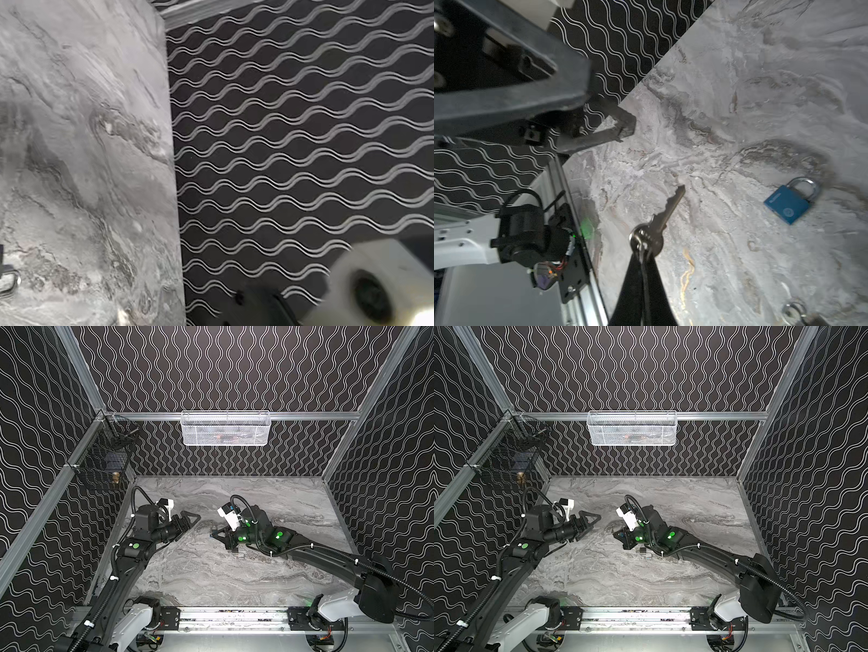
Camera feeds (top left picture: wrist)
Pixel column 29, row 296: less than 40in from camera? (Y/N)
Y

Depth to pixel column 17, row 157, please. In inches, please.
14.2in

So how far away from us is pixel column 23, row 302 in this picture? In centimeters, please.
35.6cm

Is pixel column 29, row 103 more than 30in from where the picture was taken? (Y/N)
N

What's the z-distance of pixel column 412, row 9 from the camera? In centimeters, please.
79.9cm

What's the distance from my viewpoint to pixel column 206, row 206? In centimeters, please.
87.2cm

